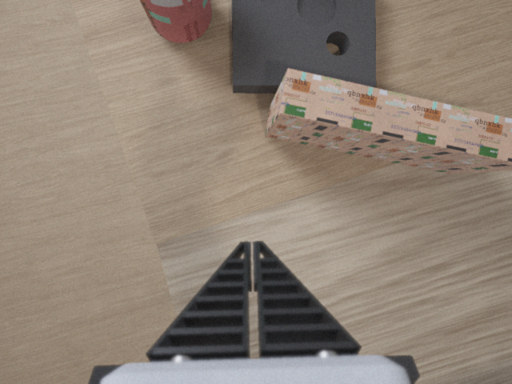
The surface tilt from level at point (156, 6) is 90°.
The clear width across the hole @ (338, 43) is 0.028 metres.
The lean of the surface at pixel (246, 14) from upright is 90°.
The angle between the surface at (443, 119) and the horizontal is 0°.
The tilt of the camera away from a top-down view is 5°.
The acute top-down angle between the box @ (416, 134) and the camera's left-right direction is 11°.
